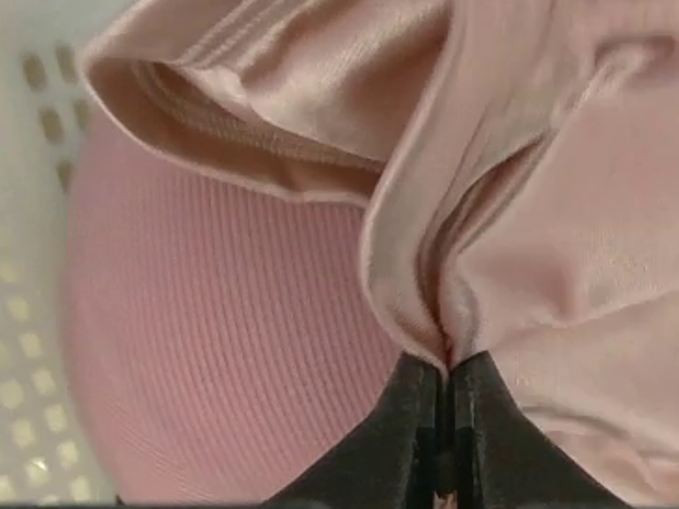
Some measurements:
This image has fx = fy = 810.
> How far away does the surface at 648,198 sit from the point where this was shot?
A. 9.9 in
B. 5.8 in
B
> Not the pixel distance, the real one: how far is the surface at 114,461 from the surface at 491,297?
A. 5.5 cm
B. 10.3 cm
B
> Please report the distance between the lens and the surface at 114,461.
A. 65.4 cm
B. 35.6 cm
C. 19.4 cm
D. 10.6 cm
C
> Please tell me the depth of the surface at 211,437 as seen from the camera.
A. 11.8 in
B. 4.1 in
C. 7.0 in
C
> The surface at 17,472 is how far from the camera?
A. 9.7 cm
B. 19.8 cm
B
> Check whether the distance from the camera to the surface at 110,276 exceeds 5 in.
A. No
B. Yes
B
